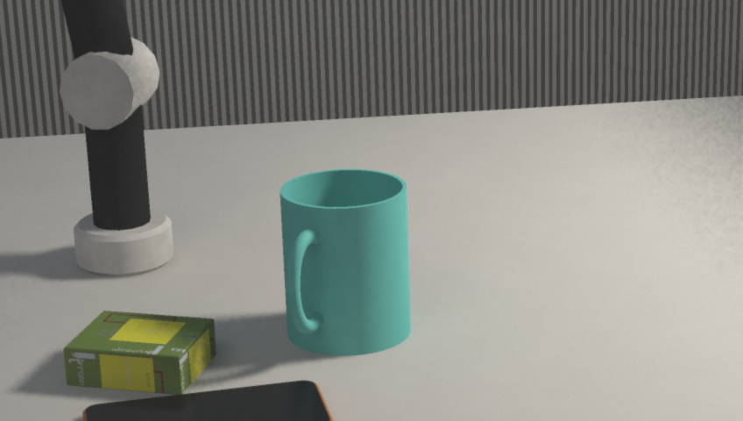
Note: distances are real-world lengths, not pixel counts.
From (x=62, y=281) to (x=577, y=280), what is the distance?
410 mm

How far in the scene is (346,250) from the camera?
1.209 meters

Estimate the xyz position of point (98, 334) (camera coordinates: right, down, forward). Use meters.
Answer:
(-0.190, 0.086, 1.213)

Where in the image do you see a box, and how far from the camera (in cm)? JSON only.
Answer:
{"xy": [140, 352], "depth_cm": 118.1}

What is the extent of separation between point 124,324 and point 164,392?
71 millimetres

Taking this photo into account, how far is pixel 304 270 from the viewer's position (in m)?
1.225

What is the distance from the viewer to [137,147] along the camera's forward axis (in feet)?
4.558

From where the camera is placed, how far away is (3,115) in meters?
3.279

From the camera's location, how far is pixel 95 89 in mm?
1353

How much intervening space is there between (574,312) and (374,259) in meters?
0.174

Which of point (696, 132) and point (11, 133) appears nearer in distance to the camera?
point (696, 132)

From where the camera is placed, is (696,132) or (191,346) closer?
(191,346)

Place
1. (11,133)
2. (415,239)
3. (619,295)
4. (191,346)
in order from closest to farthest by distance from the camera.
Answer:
(191,346) < (619,295) < (415,239) < (11,133)

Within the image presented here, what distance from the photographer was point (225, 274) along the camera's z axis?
1.396 m

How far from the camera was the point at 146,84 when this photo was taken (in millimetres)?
1379

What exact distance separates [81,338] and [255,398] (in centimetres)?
14.0

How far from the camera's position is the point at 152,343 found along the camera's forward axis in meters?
1.195

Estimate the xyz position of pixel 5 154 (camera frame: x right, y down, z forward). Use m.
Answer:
(-0.364, -0.055, 1.735)
